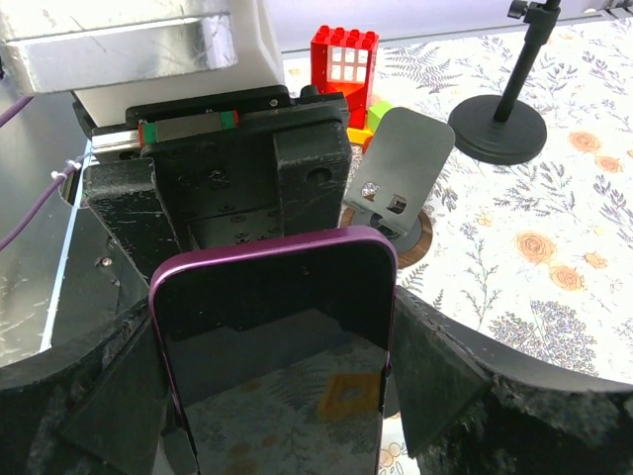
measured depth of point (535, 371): 77 mm
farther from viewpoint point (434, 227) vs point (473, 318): point (434, 227)
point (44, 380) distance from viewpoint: 66 mm
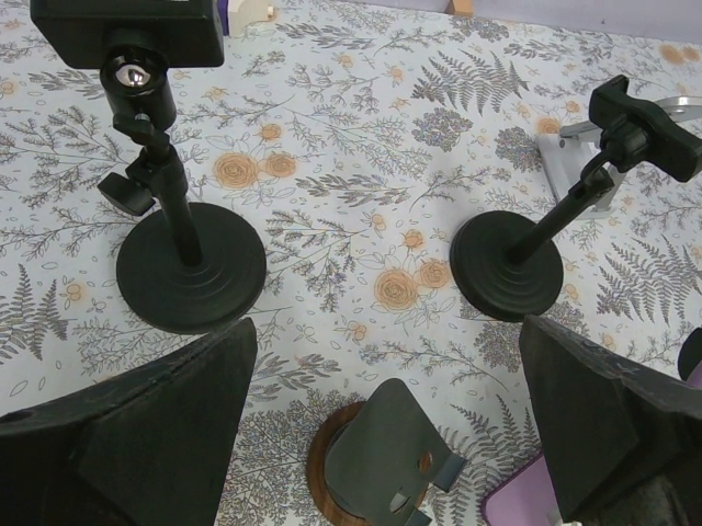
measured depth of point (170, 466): 96 mm
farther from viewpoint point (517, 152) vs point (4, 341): point (517, 152)
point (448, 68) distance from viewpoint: 547 mm
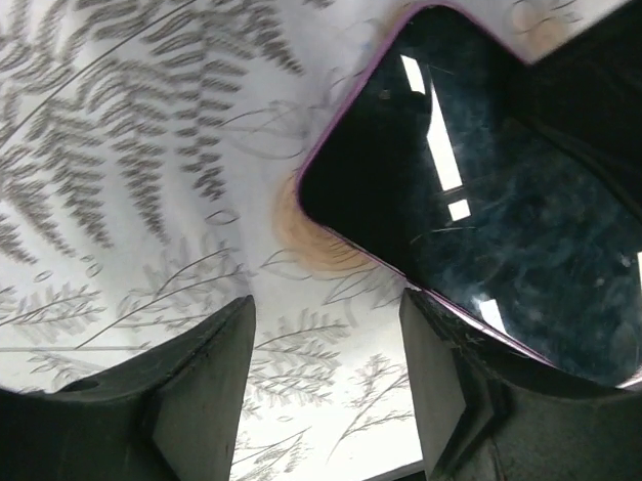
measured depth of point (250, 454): 178 mm
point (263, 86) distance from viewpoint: 127 mm
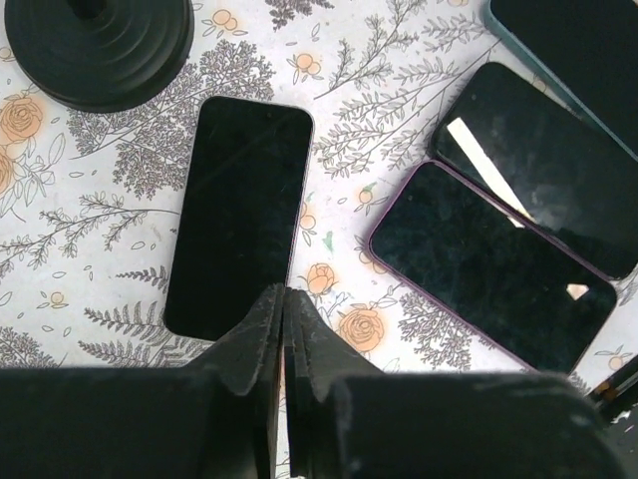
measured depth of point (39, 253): 252 mm
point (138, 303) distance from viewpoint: 254 mm
